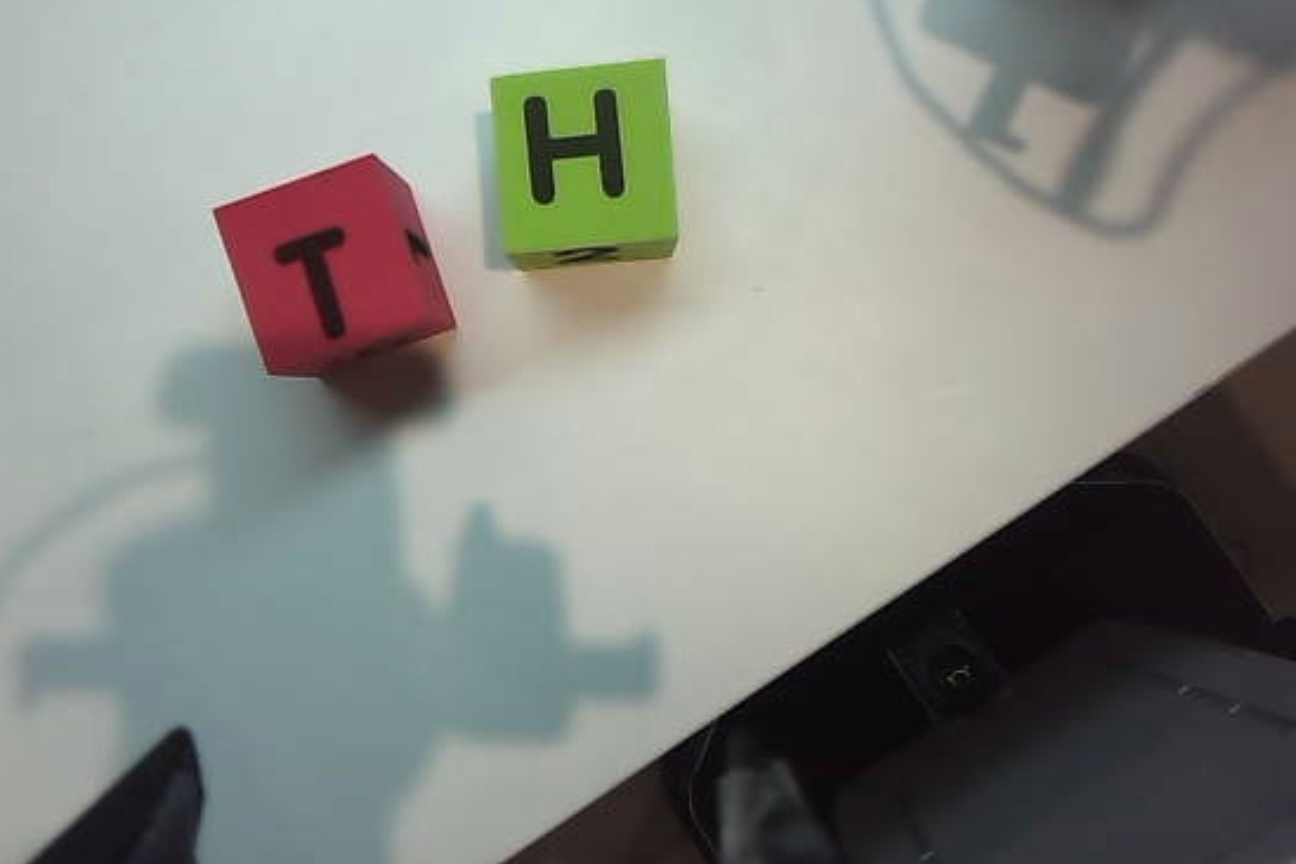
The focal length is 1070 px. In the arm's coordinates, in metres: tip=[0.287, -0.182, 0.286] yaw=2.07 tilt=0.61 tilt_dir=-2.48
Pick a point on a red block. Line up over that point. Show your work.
Red block: pixel (329, 249)
Spot straight below the gripper: (615, 539)
Offset right in the picture ≈ -0.080 m
Offset up in the picture ≈ 0.085 m
Picture right, in the arm's axes = (cos(yaw), sin(yaw)) = (cos(2.07), sin(2.07)) = (-0.479, 0.878)
Picture up, in the arm's axes = (-sin(yaw), cos(yaw)) = (-0.878, -0.479)
Move = offset right × picture right + offset up × picture up = -0.080 × (-0.479, 0.878) + 0.085 × (-0.878, -0.479) = (-0.036, -0.111) m
Target = tip + move = (0.287, -0.182) + (-0.036, -0.111) = (0.251, -0.293) m
Distance to move = √((-0.036)² + (-0.111)²) = 0.117 m
Lined up before moving (within 0.02 m)? 0.117 ≥ 0.02, so no
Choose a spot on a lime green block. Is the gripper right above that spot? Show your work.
Lime green block: pixel (579, 131)
Spot straight below the gripper: (615, 539)
Offset right in the picture ≈ -0.009 m
Offset up in the picture ≈ 0.119 m
Picture right, in the arm's axes = (cos(yaw), sin(yaw)) = (cos(2.07), sin(2.07)) = (-0.479, 0.878)
Picture up, in the arm's axes = (-sin(yaw), cos(yaw)) = (-0.878, -0.479)
Move = offset right × picture right + offset up × picture up = -0.009 × (-0.479, 0.878) + 0.119 × (-0.878, -0.479) = (-0.100, -0.065) m
Target = tip + move = (0.287, -0.182) + (-0.100, -0.065) = (0.187, -0.247) m
Distance to move = √((-0.100)² + (-0.065)²) = 0.119 m
Lined up (within 0.02 m)? 0.119 ≥ 0.02, so no
